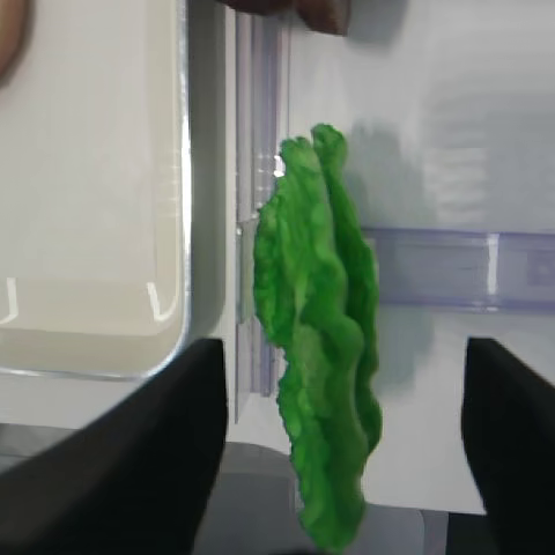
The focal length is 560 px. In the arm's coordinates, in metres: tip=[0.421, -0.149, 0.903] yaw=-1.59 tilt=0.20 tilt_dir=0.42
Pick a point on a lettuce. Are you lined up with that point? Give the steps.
Lettuce: at (319, 382)
Where the gripper would land: (353, 326)
Error right in the picture ≈ -0.009 m
Error up in the picture ≈ -0.013 m
Picture right, in the arm's axes = (cos(yaw), sin(yaw)) = (cos(-1.59), sin(-1.59)) = (-0.019, -1.000)
Picture up, in the arm's axes = (-sin(yaw), cos(yaw)) = (1.000, -0.019)
Move = error right × picture right + error up × picture up = -0.009 × (-0.019, -1.000) + (-0.013) × (1.000, -0.019) = (-0.013, 0.009) m
Goal = tip + move = (0.421, -0.149) + (-0.013, 0.009) = (0.408, -0.140) m
Length of the move = √((-0.013)² + 0.009²) = 0.016 m
Lined up (within 0.02 m)? 0.016 < 0.02, so yes
